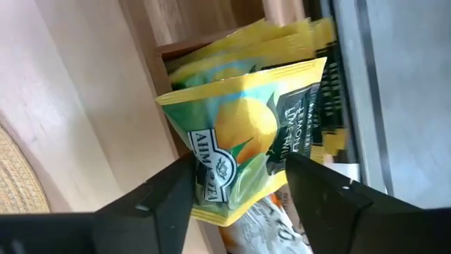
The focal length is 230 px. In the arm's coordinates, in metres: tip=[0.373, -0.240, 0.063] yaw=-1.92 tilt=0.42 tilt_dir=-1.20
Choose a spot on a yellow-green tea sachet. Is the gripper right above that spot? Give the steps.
Yellow-green tea sachet: at (246, 134)
Going straight down, the gripper lands at: (246, 165)
Offset right in the picture ≈ -0.007 m
Offset up in the picture ≈ 0.017 m
Picture right, in the arm's axes = (cos(yaw), sin(yaw)) = (cos(-1.92), sin(-1.92)) = (-0.342, -0.940)
Picture up, in the arm's axes = (-sin(yaw), cos(yaw)) = (0.940, -0.342)
Move = offset right × picture right + offset up × picture up = -0.007 × (-0.342, -0.940) + 0.017 × (0.940, -0.342) = (0.018, 0.001) m
New position = tip + move = (0.373, -0.240) + (0.018, 0.001) = (0.391, -0.239) m
Length of the move = √(0.018² + 0.001²) = 0.018 m
Lined up (within 0.02 m)? 0.018 < 0.02, so yes
